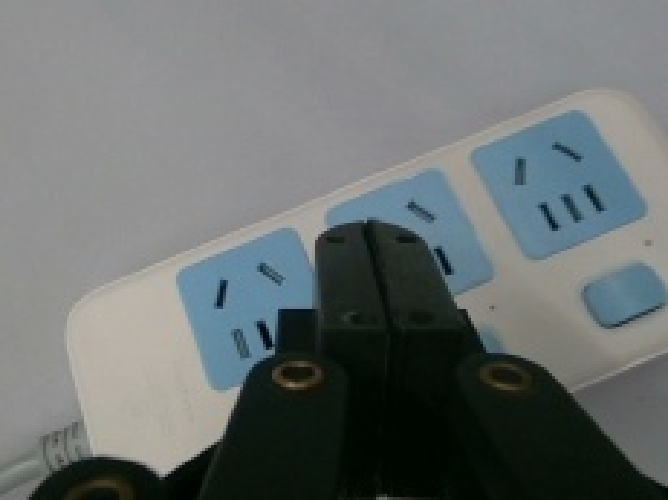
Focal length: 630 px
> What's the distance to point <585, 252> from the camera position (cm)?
15.8 centimeters.
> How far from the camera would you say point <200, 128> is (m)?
0.211 meters.
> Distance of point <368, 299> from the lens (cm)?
8.4 centimeters.
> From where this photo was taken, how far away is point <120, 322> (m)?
0.161 meters.
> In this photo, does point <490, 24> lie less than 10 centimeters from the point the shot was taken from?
Nope.
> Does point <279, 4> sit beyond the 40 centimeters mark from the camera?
Nope.
